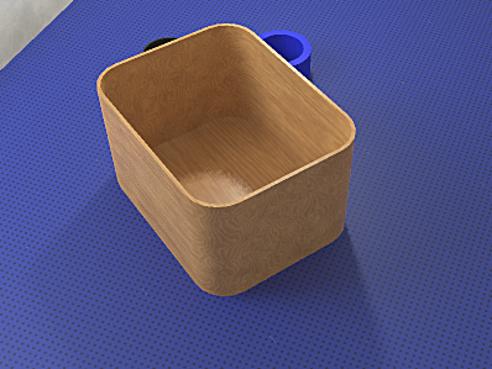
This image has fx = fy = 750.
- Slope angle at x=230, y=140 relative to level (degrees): 0 deg
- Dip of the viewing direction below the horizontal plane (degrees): 47 deg
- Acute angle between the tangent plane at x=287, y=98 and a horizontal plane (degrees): 90 deg
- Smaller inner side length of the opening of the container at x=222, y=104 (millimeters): 228 millimetres
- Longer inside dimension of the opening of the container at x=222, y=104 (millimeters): 295 millimetres
